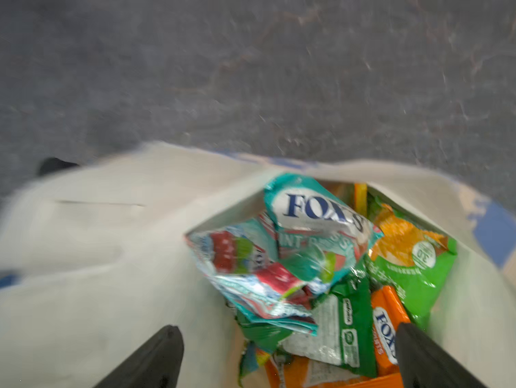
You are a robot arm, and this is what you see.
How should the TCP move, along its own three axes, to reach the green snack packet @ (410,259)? 11.3cm right, then 4.8cm down, then 10.2cm forward
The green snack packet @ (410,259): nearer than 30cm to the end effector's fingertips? yes
